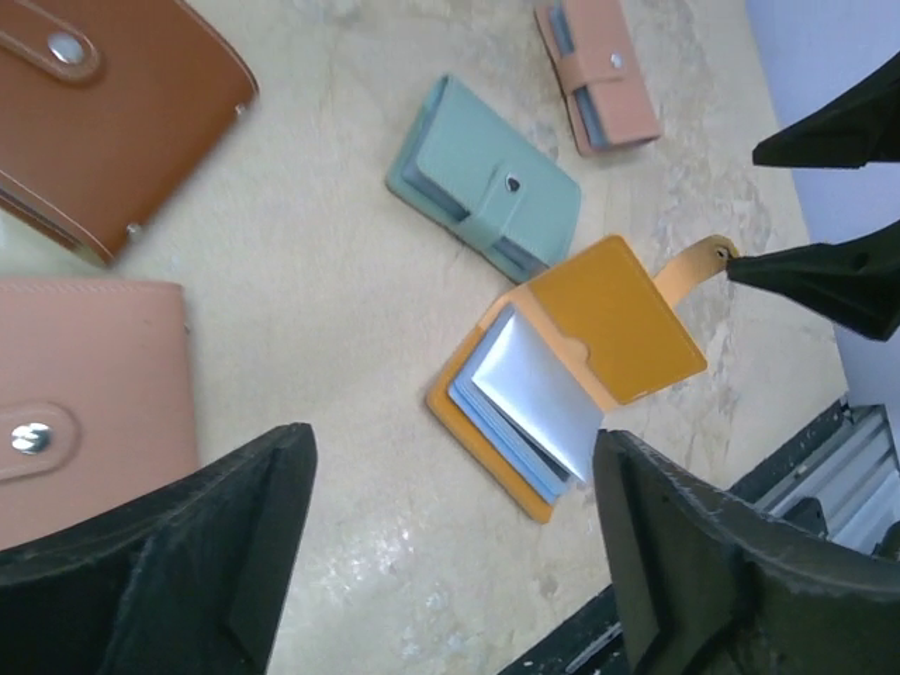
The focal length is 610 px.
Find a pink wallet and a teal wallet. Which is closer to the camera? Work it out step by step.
Pink wallet: at (59, 435), depth ≈ 19.7 cm
Teal wallet: at (473, 176), depth ≈ 31.7 cm
Compare the depths: 19.7 < 31.7
Closer to the camera: pink wallet
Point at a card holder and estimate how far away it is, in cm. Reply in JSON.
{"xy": [585, 35], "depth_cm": 39.4}
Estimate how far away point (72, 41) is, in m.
0.218
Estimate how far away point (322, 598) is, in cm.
26.7
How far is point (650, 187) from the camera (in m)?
0.461
